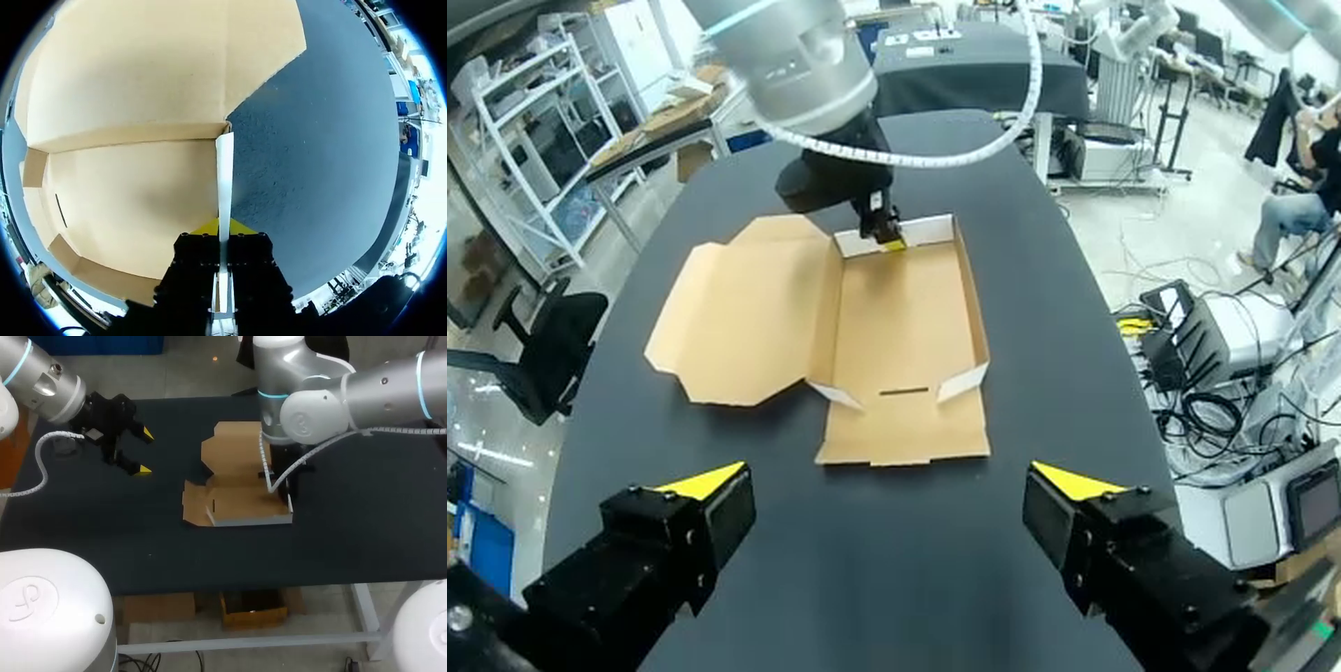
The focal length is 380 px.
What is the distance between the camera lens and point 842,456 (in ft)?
1.035

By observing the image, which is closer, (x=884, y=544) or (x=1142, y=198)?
(x=884, y=544)

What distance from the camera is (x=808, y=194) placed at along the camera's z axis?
0.342m

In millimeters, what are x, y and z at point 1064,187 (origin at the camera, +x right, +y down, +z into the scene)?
(877, -760, 1702)

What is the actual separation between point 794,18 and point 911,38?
162.3 cm

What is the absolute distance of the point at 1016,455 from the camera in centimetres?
29.4

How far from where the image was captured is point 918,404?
1.101 feet

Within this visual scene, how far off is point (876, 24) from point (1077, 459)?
430.5cm

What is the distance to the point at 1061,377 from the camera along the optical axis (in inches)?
12.93

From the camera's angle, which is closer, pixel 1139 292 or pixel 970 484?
pixel 970 484

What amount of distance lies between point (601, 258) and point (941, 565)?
2906mm

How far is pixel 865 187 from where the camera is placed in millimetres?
336

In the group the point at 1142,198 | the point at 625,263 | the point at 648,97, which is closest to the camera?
the point at 1142,198

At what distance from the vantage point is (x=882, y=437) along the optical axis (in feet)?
1.055

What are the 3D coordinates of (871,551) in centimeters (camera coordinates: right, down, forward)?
(-1.7, 17.0, 26.6)

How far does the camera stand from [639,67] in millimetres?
2294

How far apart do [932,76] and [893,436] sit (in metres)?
1.154

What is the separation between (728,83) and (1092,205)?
1.793m

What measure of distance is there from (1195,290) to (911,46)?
1.557 meters

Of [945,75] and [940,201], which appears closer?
[940,201]

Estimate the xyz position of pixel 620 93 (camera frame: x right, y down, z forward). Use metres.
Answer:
(-2.467, -2.215, 2.229)

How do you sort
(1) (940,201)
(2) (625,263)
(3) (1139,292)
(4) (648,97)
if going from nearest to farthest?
1. (1) (940,201)
2. (3) (1139,292)
3. (2) (625,263)
4. (4) (648,97)

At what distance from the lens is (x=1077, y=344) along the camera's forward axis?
34.4cm
